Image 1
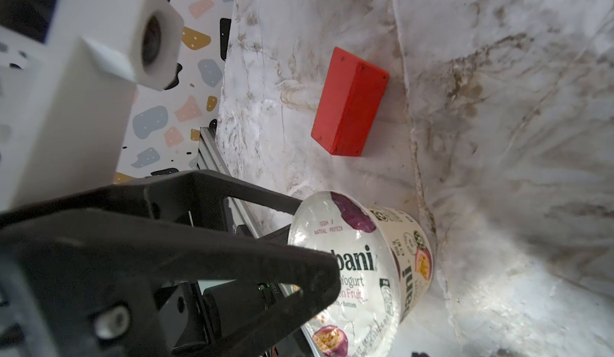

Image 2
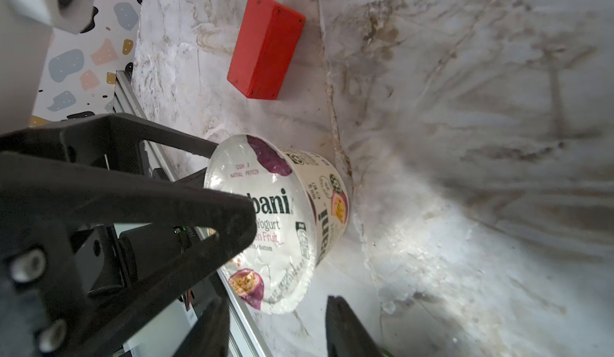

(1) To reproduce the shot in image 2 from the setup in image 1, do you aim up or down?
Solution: down
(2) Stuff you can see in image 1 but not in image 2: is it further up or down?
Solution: up
